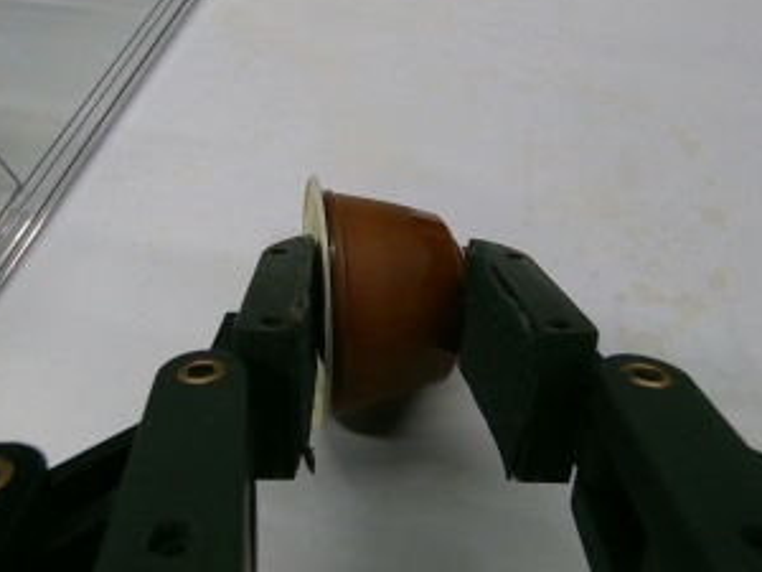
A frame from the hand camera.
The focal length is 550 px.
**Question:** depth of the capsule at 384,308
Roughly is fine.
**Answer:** 9 cm.

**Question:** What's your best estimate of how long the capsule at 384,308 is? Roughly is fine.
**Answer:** 4 cm, roughly.

